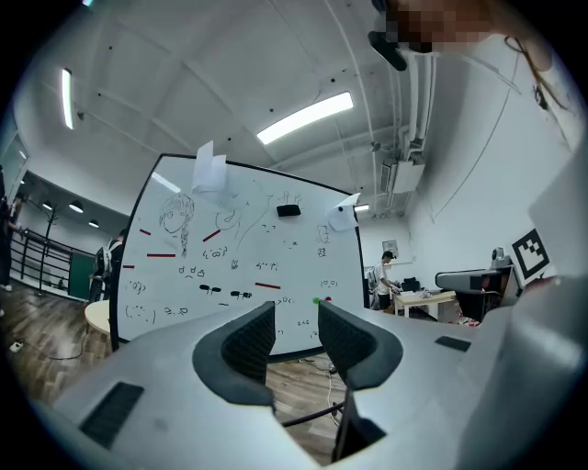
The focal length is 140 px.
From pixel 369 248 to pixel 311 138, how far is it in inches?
147.43

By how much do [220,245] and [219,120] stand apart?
2681mm

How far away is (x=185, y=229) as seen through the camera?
470mm

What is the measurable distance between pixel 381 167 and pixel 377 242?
279.9 cm

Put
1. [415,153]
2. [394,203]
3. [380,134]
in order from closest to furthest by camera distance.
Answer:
[415,153], [380,134], [394,203]

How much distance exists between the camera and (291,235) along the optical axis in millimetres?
641

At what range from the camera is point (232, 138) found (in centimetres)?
223.6

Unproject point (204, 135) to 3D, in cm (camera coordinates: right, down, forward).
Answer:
(-178.8, -193.9, 207.5)

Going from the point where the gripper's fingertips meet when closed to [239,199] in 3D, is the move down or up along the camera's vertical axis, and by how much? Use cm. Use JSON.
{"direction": "up", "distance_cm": 21.2}

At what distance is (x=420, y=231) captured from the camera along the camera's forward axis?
3.105 metres

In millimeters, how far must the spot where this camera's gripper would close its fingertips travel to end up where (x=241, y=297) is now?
470

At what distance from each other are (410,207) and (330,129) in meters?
3.415

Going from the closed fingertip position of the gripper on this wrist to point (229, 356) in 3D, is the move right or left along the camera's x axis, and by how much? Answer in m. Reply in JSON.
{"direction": "left", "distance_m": 0.039}

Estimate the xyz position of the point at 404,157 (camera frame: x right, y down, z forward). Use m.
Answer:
(1.794, -1.272, 1.764)

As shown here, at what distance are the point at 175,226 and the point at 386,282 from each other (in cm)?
295.1

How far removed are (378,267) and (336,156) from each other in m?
2.256

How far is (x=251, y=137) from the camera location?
2260 millimetres

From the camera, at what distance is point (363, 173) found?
111.71 inches

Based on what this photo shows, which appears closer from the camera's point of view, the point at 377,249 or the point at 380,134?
the point at 380,134

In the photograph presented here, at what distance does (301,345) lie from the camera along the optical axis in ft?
1.632

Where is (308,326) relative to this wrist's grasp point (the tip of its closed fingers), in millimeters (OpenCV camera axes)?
(46, 349, 428)

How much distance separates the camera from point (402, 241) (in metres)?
3.855

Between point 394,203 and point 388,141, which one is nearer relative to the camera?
point 388,141

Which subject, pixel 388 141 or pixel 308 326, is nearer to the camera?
pixel 308 326

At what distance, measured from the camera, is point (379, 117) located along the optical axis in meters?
1.584

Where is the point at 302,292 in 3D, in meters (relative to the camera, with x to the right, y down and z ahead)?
(0.030, 0.255, 0.578)

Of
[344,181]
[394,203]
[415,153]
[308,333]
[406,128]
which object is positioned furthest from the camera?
[394,203]
